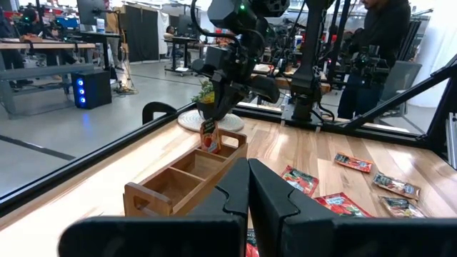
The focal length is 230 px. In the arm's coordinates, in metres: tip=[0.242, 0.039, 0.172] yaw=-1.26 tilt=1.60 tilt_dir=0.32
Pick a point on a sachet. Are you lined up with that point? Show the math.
Sachet: pixel (209, 137)
Where the gripper would land, going straight down: below the picture
Error right in the picture ≈ -0.042 m
Error up in the picture ≈ 0.315 m
Picture right, in the arm's axes = (cos(yaw), sin(yaw)) = (cos(-1.26), sin(-1.26)) = (0.306, -0.952)
Picture up, in the arm's axes = (-sin(yaw), cos(yaw)) = (0.952, 0.306)
Move = error right · picture right + error up · picture up = -0.042 · (0.306, -0.952) + 0.315 · (0.952, 0.306) = (0.287, 0.136) m
Target = tip + move = (0.242, 0.039) + (0.287, 0.136) = (0.529, 0.175) m
Length of the move = √(0.287² + 0.136²) = 0.318 m
Lined up (within 0.02 m)? 0.318 ≥ 0.02, so no
